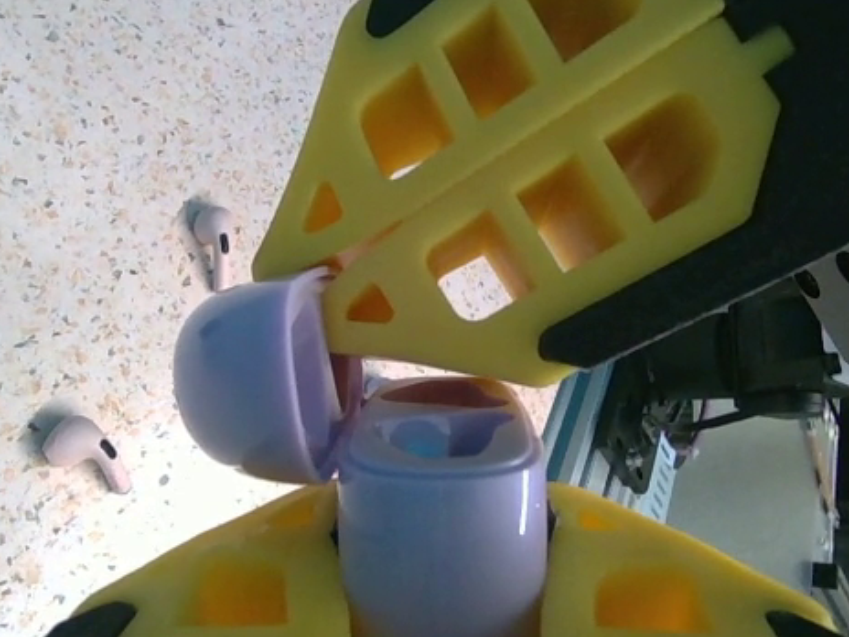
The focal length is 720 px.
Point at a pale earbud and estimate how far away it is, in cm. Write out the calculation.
Position in the image: (77, 440)
Endpoints: (50, 433), (120, 463)
Size in the image = √((120 - 50)² + (463 - 433)²) = 76 px
True size ≈ 2.3 cm
Distance from the camera = focal length · true size / size in the image = 720 · 2.3 / 76 = 21.8 cm
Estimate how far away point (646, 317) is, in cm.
7.3
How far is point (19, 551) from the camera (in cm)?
21.0
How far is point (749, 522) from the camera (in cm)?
68.6
